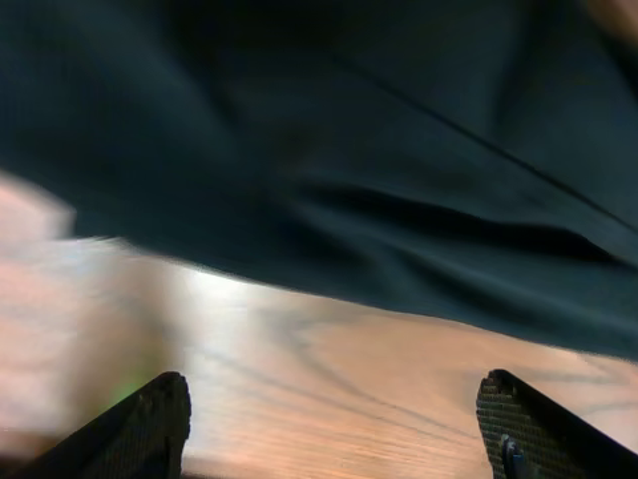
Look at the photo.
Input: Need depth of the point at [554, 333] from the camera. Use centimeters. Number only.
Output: 21.0
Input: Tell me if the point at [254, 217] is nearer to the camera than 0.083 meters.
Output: no
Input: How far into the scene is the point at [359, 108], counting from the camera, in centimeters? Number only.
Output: 13.0
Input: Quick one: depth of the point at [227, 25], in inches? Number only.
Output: 4.5
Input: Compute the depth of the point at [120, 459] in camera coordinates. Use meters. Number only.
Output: 0.068
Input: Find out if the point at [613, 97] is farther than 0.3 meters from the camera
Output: no
